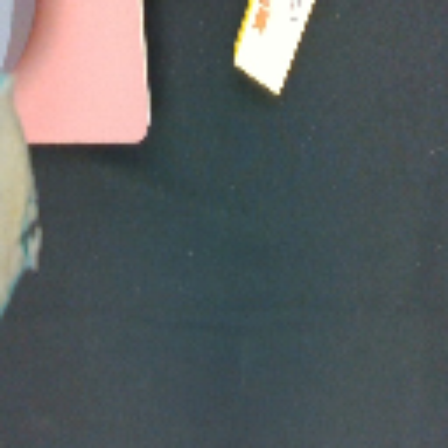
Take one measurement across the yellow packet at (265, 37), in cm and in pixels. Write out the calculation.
Actual size ≈ 3.4 cm
Endpoints: (242, 29), (295, 48)
Size in the image = √((295 − 242)² + (48 − 29)²) = 56 px
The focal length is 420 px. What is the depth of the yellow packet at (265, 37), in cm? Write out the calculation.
Distance = focal length × actual size / size in the image = 420 × 3.4 / 56 = 25.5 cm
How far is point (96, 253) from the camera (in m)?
0.32
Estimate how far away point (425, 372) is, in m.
0.36
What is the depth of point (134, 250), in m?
0.32
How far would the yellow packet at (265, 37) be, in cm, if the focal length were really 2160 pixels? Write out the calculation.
Distance = focal length × actual size / size in the image = 2160 × 3.4 / 56 = 131.1 cm
